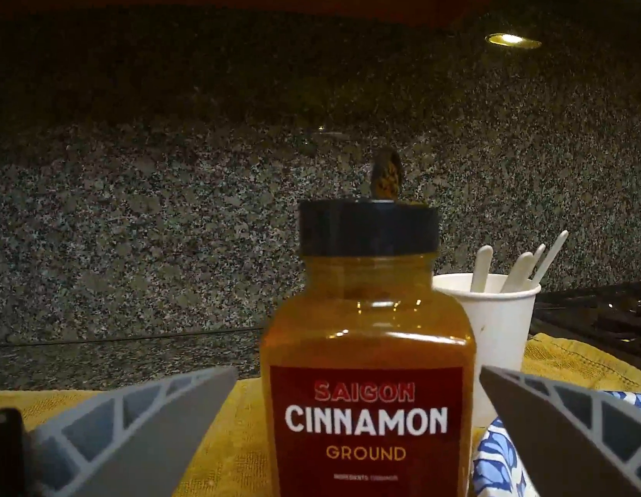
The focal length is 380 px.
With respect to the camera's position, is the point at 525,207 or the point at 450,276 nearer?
the point at 450,276

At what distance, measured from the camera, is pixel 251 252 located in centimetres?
54.2

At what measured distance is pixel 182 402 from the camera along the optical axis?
87 millimetres

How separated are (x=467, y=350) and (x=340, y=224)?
5.9cm

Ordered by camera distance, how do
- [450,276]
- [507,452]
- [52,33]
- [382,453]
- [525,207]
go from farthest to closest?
[525,207]
[52,33]
[450,276]
[507,452]
[382,453]

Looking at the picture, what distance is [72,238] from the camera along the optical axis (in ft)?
1.613

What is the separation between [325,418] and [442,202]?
53.1 cm

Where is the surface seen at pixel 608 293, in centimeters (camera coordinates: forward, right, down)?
(56.0, 48.5, 7.3)

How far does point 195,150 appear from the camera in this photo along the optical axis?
0.515 metres

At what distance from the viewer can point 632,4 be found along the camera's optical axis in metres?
0.598

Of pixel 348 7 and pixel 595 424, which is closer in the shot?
pixel 595 424

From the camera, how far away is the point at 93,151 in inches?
19.24

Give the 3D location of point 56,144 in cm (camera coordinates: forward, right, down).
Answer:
(47.8, -35.0, -13.8)

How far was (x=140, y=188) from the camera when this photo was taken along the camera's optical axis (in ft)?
1.658

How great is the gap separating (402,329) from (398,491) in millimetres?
57

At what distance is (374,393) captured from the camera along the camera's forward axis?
116mm

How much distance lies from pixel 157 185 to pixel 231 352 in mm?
243
